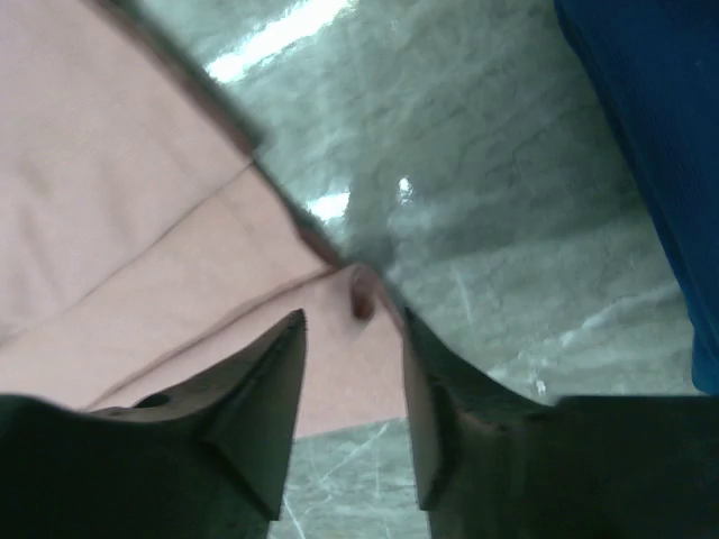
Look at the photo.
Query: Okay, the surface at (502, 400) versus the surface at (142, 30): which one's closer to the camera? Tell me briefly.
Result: The surface at (502, 400) is the nearer one.
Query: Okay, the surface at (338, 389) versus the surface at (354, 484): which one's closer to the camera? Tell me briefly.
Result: The surface at (338, 389) is the nearer one.
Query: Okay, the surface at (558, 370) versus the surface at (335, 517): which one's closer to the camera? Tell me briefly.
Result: The surface at (558, 370) is the nearer one.
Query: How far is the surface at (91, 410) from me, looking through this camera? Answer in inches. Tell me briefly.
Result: About 11.6 inches.
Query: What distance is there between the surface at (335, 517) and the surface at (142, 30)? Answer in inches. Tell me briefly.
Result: About 12.7 inches.
